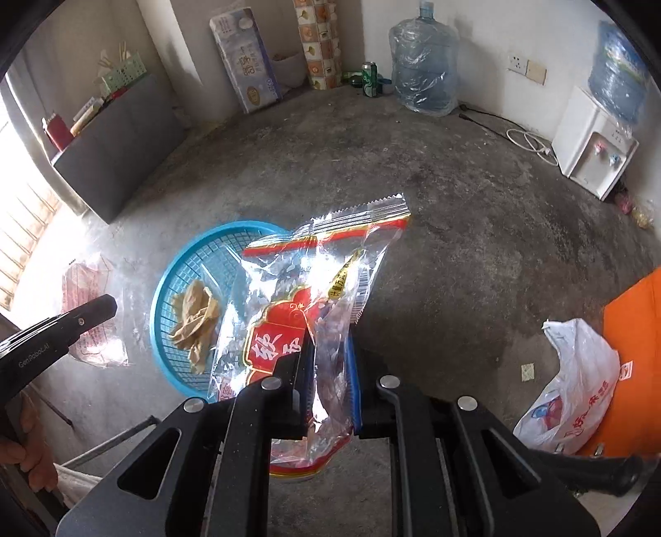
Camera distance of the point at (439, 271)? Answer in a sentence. The camera is separated from the point at (439, 271) by 512 mm.
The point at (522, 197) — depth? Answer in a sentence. The distance from the camera to the point at (522, 197) is 580 mm.
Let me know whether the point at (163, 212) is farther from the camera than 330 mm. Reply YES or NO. YES.
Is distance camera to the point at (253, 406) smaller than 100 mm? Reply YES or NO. YES.
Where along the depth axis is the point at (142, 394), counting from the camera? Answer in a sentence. Relative to the camera, the point at (142, 394) sits at a depth of 459 mm.
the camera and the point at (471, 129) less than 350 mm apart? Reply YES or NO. NO.
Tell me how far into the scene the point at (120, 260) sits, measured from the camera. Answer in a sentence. The point at (120, 260) sits 671 mm from the camera.
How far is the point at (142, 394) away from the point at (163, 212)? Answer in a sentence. The direct distance between the point at (142, 394) and the point at (163, 212) works out to 594 mm.
